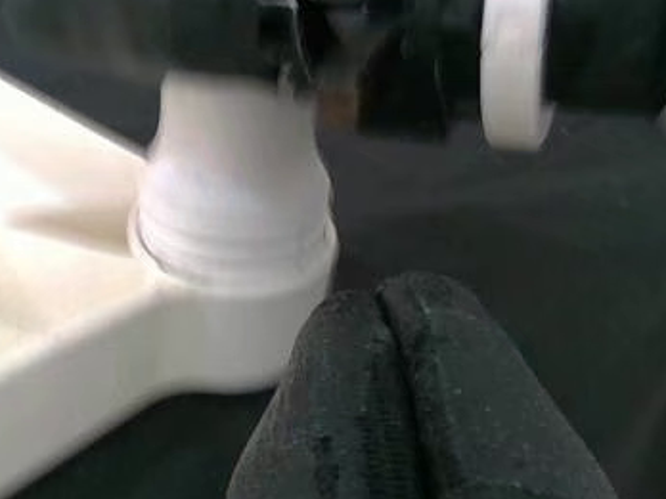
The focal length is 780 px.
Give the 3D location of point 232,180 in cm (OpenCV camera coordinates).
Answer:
(-2.6, -1.8, 20.3)

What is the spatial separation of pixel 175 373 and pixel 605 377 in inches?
5.61

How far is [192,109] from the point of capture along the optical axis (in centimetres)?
19.2

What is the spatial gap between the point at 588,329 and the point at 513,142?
5.59 inches

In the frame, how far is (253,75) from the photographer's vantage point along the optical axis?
16.3 centimetres

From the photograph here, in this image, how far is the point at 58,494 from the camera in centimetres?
19.4

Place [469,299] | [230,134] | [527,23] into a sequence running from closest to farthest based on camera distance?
[469,299], [527,23], [230,134]

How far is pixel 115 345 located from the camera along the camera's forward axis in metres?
0.201

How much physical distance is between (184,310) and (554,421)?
15.3cm

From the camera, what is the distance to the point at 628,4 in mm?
132

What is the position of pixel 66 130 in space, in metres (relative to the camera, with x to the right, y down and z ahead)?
(-0.095, -0.042, 0.275)

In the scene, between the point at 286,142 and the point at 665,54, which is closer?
the point at 665,54

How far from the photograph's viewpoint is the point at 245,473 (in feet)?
0.223

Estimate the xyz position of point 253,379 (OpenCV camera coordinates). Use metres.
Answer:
(-0.023, 0.037, 0.223)

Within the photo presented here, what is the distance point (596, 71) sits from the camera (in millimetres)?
139

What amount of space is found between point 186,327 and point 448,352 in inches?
5.77

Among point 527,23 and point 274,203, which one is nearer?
point 527,23

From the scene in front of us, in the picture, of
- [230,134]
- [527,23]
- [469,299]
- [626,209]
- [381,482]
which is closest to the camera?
[381,482]

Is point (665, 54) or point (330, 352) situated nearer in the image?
point (330, 352)

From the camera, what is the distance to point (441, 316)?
0.268 ft

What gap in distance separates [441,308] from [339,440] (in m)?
0.023

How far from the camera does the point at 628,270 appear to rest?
307 millimetres

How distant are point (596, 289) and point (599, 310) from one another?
12mm
